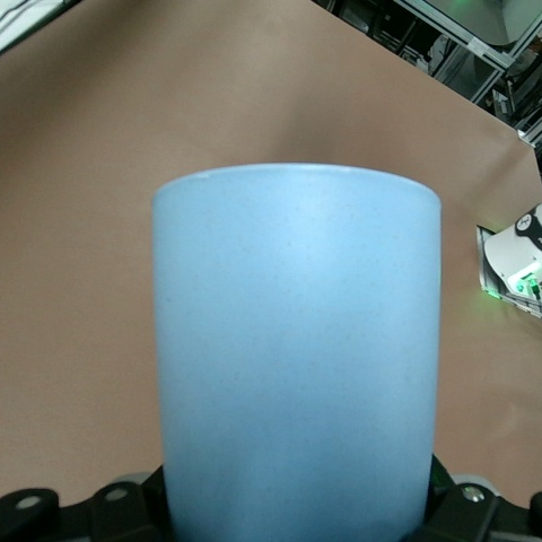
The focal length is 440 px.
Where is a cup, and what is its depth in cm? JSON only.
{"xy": [299, 350], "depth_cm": 9.5}
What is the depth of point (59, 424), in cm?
46.4
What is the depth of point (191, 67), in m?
0.88
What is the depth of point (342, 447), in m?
0.10
